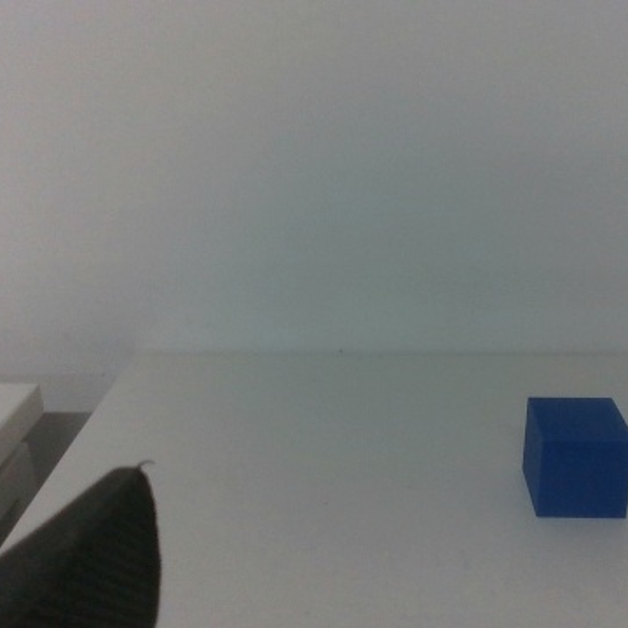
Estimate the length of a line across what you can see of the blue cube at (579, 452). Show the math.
Physical size ≈ 6.9 cm
Edge pixels: (579, 398), (579, 517)
Apparent size = 517 − 398 = 119 px
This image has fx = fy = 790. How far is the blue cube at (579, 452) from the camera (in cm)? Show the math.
Distance from the camera = focal length × physical size / apparent size = 790 × 6.9 / 119 = 45.8 cm
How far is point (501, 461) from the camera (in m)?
0.51
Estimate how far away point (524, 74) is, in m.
0.57
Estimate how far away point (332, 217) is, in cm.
61.3
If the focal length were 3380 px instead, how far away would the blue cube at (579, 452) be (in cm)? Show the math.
Distance from the camera = focal length × physical size / apparent size = 3380 × 6.9 / 119 = 196.0 cm
